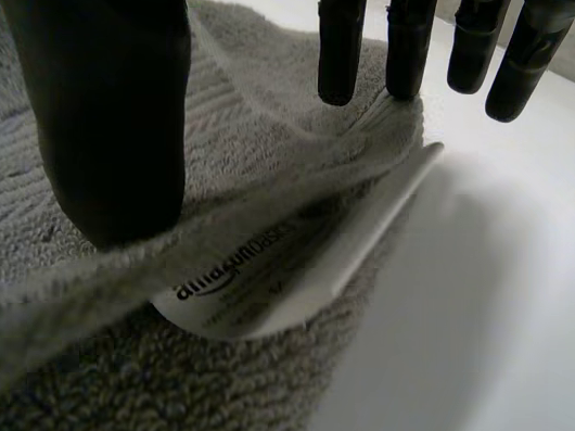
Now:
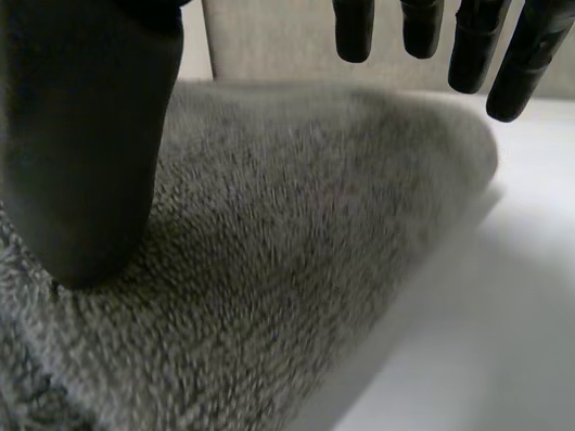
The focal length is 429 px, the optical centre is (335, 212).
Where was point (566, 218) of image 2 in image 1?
[457, 163]
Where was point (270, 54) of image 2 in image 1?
out of view
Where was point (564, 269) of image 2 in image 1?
[424, 205]
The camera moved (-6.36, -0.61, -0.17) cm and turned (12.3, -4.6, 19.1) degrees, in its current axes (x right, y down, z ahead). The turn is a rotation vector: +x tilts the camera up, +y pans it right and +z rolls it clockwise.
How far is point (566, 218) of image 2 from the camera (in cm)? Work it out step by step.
Same point in image 1: (457, 163)
Lens distortion: small
Without the rotation = (457, 163) rotated by (-12.3, 4.6, -19.1) degrees = (485, 210)
Shift in x = 485 - 566 = -81 px
Pixels from centre = 485 - 335 = 150 px
Depth = (focal length × move right - pixels from centre × move ahead) / shift = (429 × (-6.36) - 150 × (-0.17)) / (-81) = (-2728.44 - (-25.5)) / (-81) = -2702.94 / (-81) = 33.4 cm
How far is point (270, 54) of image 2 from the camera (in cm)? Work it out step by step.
Same point in image 1: out of view, so can't triangulate
Depth ≈ 84.7 cm
